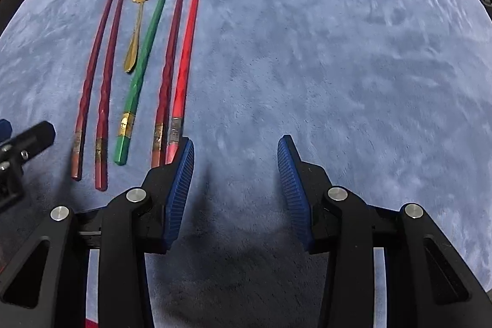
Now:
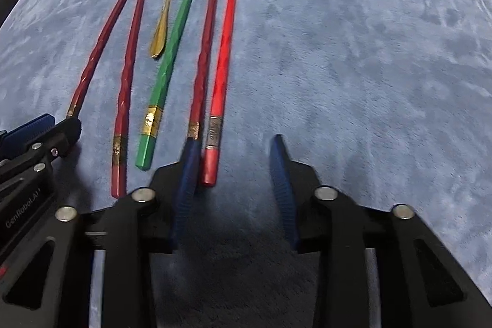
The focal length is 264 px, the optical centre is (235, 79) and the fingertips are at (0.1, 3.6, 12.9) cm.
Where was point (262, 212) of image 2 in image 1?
[226, 203]
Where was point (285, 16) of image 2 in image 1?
[237, 30]
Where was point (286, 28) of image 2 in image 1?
[237, 40]
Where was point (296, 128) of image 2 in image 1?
[243, 124]
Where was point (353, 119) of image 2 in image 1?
[294, 114]
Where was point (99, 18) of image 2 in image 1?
[82, 40]
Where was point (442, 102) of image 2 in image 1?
[383, 94]
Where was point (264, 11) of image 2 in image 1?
[220, 27]
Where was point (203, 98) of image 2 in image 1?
[167, 103]
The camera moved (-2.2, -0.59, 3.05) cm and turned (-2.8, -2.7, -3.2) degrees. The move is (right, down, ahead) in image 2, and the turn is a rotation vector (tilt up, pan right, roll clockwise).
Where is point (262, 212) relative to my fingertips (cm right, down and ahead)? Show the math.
Same point in image 1: (226, 203)
Lens distortion: too large to triangulate
Depth ≈ 12.3 cm
Right of the camera ≈ 1.4 cm
Down from the camera ≈ 6.8 cm
From the fingertips = (right, down, depth) - fingertips = (1.4, 6.8, 12.3) - (0.1, 3.6, 12.9) = (1.3, 3.2, -0.6) cm
Between the fingers? no
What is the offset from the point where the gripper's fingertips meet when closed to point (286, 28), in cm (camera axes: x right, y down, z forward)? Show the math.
Same point in image 1: (237, 40)
Lens distortion: small
With the camera's turn undone = (237, 40) rotated by (2.8, 2.7, 3.2) degrees = (252, 27)
Shift in x = 252 - 286 = -34 px
Pixels from centre = 252 - 235 = 17 px
Depth = (focal length × move right - pixels from centre × move ahead) / shift = (264 × (-2.2) - 17 × 3.05) / (-34) = (-580.8 - 51.85) / (-34) = -632.65 / (-34) = 18.6 cm
Right of the camera ≈ 3.7 cm
Down from the camera ≈ -3.7 cm
From the fingertips = (right, down, depth) - fingertips = (3.7, -3.7, 18.6) - (0.1, 3.6, 12.9) = (3.6, -7.3, 5.7) cm
Between the fingers? no
